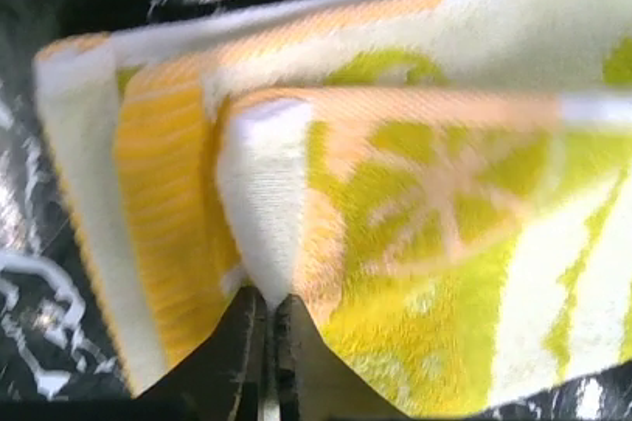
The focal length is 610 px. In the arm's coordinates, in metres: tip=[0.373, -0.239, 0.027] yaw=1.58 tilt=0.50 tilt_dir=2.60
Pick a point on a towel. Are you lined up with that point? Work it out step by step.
Towel: pixel (502, 170)
Where the gripper would land: (258, 278)
Gap right in the image ≈ 0.060 m
Gap up in the image ≈ 0.030 m
Image right, in the arm's axes = (cos(yaw), sin(yaw)) = (cos(1.58), sin(1.58)) = (-0.009, 1.000)
Image up, in the arm's axes = (-sin(yaw), cos(yaw)) = (-1.000, -0.009)
Move = gap right × image right + gap up × image up = 0.060 × (-0.009, 1.000) + 0.030 × (-1.000, -0.009) = (-0.031, 0.060) m
Goal = tip + move = (0.373, -0.239) + (-0.031, 0.060) = (0.342, -0.179) m
Length of the move = √((-0.031)² + 0.060²) = 0.068 m
Lined up (within 0.02 m)? 0.068 ≥ 0.02, so no
